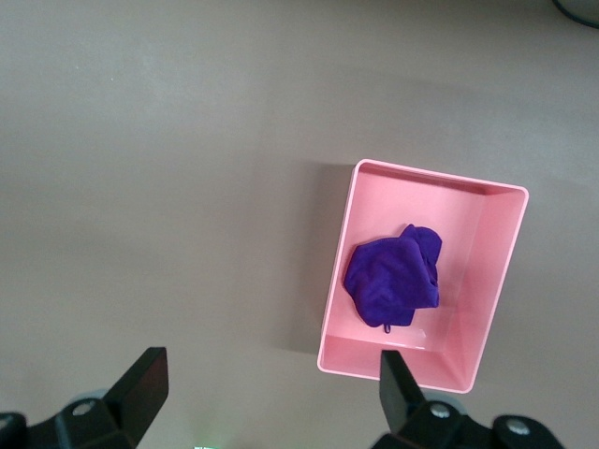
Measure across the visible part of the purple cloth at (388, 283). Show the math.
Real span ≈ 14.7 cm
Edge pixels: (352, 298), (435, 264)
Span in pixels = √((435 − 352)² + (298 − 264)²) = 90 px
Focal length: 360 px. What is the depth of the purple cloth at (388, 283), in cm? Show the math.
Distance from the camera = focal length × real span ÷ span in pixels = 360 × 14.7 ÷ 90 = 58.8 cm
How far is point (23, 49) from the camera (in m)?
0.559
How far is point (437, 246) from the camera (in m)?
0.588
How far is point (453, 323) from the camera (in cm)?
62.3
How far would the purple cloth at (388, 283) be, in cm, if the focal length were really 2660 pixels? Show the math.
Distance from the camera = focal length × real span ÷ span in pixels = 2660 × 14.7 ÷ 90 = 434.5 cm
